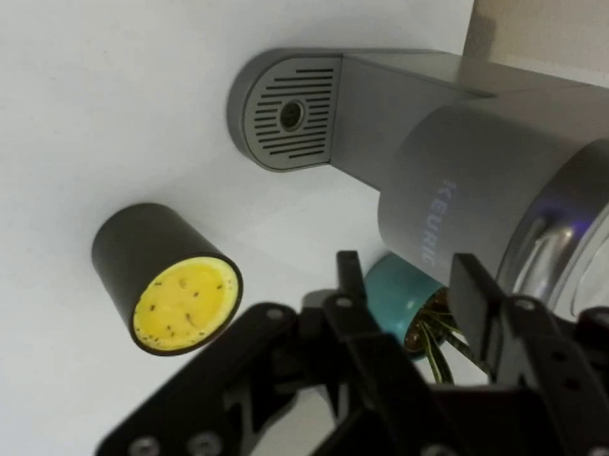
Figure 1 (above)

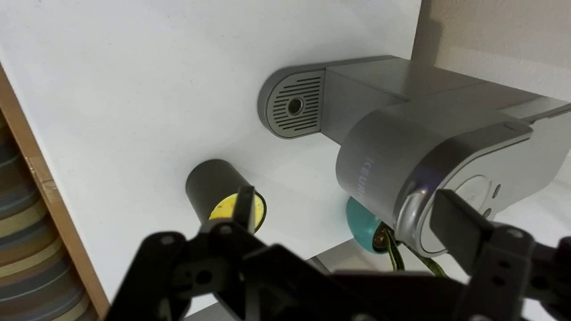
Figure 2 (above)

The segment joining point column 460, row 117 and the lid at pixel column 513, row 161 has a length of 6.3cm.
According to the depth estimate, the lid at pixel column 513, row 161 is 31.1cm from the camera.
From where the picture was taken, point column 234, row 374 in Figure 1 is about 9.7cm away.
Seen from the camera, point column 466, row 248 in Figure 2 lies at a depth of 13.1cm.
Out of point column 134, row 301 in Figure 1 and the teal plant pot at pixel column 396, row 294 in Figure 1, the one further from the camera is the teal plant pot at pixel column 396, row 294 in Figure 1.
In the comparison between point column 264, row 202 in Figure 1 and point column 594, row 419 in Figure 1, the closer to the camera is point column 594, row 419 in Figure 1.
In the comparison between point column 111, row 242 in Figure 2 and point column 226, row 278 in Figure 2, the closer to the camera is point column 226, row 278 in Figure 2.
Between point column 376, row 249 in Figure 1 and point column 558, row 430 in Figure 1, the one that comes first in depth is point column 558, row 430 in Figure 1.
